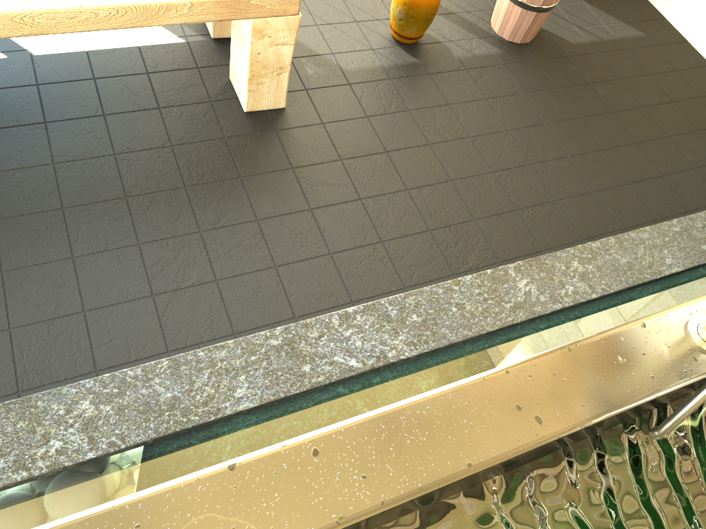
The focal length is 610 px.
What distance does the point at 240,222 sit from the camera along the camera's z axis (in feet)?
5.37

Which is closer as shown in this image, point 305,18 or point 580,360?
point 580,360

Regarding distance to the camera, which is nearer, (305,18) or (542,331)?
(542,331)

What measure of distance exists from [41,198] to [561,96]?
175 centimetres

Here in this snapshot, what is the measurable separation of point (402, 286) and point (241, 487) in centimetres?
110

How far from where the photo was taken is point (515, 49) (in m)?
2.33

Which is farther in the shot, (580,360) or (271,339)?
(271,339)

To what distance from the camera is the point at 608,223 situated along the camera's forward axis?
191 cm

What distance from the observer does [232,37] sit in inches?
70.7

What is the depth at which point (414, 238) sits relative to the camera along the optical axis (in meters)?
1.73

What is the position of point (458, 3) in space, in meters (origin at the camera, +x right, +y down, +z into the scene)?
(0.42, -1.00, 2.43)

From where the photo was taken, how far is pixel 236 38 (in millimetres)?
1768

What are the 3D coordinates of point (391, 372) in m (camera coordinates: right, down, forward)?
(0.09, 0.28, 1.47)

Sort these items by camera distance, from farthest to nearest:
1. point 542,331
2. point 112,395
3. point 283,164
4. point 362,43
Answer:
point 362,43
point 283,164
point 542,331
point 112,395

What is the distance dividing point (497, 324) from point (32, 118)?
138 centimetres

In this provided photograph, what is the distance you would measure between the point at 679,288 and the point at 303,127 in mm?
1220

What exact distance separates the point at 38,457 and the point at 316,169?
3.36ft

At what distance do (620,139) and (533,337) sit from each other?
3.14 ft

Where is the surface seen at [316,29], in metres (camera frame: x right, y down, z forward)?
(-0.13, -0.80, 2.16)

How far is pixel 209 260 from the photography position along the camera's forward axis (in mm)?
1557

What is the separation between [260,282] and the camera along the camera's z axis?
155 centimetres

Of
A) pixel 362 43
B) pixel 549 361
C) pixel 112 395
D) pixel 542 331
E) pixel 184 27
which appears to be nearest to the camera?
pixel 549 361

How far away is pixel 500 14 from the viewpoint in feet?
7.58
